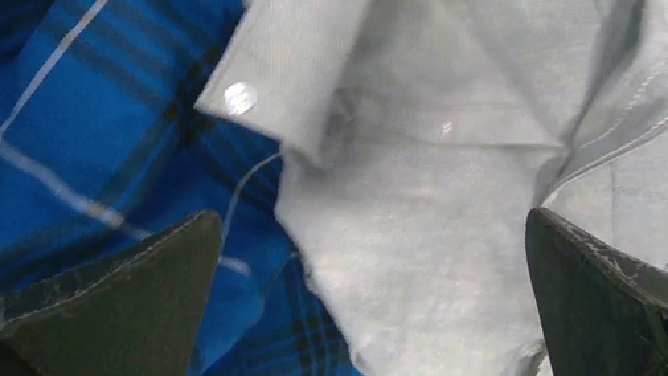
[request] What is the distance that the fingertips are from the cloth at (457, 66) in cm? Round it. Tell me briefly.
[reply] approx 9 centimetres
